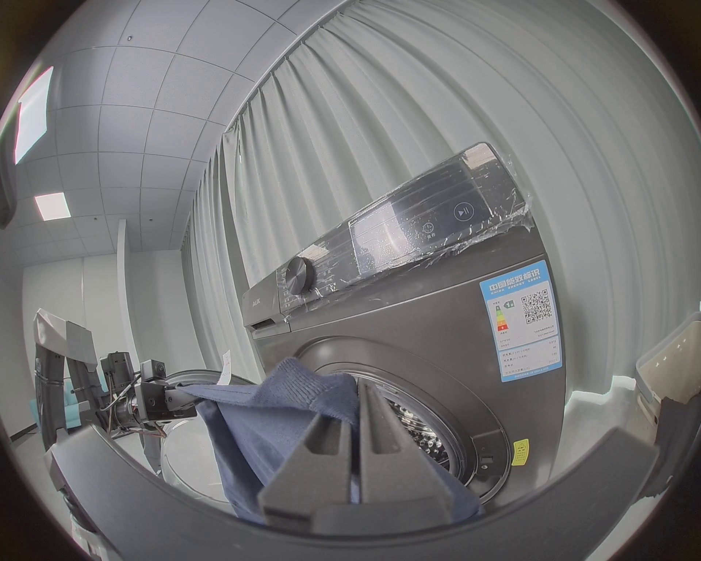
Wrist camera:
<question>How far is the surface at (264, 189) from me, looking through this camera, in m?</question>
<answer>1.189 m</answer>
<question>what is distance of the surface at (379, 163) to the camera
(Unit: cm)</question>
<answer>74.6 cm</answer>
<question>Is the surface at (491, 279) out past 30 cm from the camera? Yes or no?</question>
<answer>No</answer>
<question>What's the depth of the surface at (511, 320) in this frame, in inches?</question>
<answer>5.7 in</answer>
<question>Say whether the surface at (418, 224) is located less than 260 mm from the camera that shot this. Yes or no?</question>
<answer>Yes</answer>
